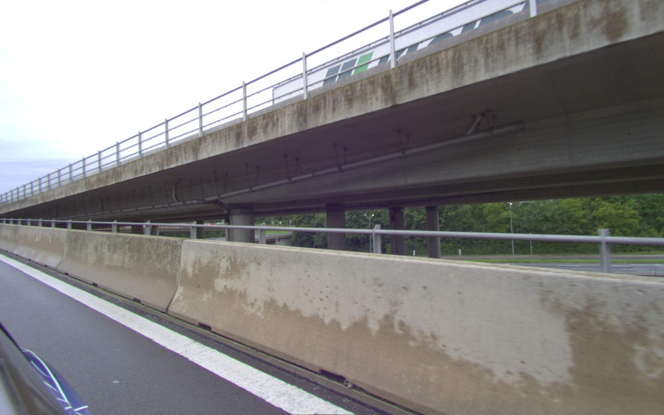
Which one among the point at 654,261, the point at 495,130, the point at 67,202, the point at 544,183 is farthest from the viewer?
the point at 654,261

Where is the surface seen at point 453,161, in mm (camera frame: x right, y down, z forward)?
(3305, -1145, 9025)

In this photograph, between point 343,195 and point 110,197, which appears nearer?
point 343,195

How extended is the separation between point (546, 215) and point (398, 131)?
76.4 m

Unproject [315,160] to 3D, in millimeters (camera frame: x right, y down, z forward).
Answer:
(-364, -1488, 11524)

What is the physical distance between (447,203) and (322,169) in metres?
17.1

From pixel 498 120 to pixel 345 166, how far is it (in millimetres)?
3856

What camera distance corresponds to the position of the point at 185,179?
14.9 m

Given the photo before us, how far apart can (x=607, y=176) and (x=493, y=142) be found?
25.6 ft

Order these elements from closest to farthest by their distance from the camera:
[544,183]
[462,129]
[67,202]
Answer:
[462,129] < [544,183] < [67,202]

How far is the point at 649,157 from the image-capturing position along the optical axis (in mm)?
6843

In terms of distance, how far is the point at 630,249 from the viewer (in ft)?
219

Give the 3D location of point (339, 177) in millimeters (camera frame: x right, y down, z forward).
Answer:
(418, -932, 11492)

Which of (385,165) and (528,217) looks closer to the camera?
(385,165)

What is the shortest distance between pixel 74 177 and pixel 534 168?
21782mm

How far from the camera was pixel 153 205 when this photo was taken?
66.6ft

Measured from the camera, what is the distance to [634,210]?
67.1m

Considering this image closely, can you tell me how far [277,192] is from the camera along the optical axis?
1360cm

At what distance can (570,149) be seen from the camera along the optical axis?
745cm

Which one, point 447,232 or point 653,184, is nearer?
point 447,232

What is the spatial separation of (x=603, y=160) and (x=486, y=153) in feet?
7.50

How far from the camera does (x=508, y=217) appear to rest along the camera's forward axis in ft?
239

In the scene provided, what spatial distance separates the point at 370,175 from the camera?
10.7 m
